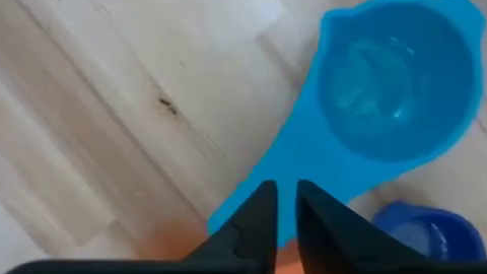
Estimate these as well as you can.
If the gripper's shell got scuffed by the light blue cup @ (397,75), which side, left or right in the camera's view, would the scuff most likely be on?
A: right
B: left
A
Measured horizontally, which side edge of the photo is a longer distance from the dark blue cup @ (431,233): left or right?
A: left
B: right
A
Imagine arms parked at each side of the frame. Which arm, left or right, would need to stretch more to reach the dark blue cup @ (431,233)?
A: right
B: left
B
